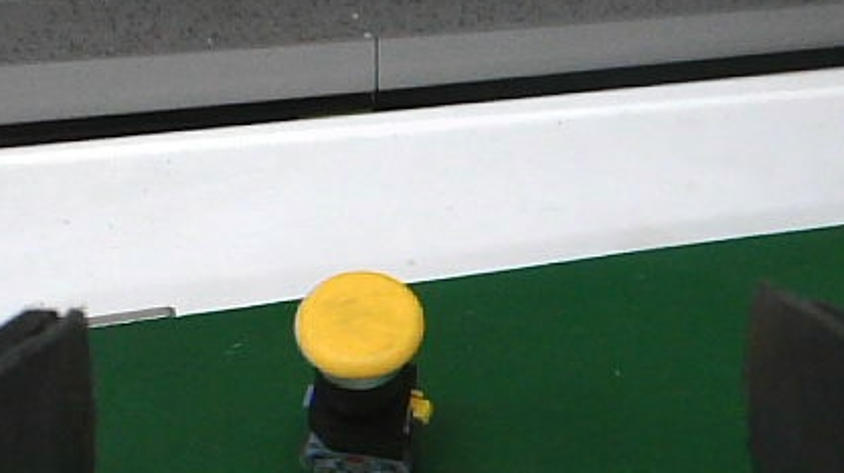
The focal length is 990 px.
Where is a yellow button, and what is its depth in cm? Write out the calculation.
Position in the image: (361, 324)
Edges: (296, 324), (424, 324)
Size in pixels = 424 - 296 = 128 px
Actual size ~ 3.7 cm
Depth = focal length * actual size / size in pixels = 990 * 3.7 / 128 = 28.6 cm
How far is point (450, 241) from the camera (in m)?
0.51
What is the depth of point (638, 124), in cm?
57.6
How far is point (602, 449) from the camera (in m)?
0.34
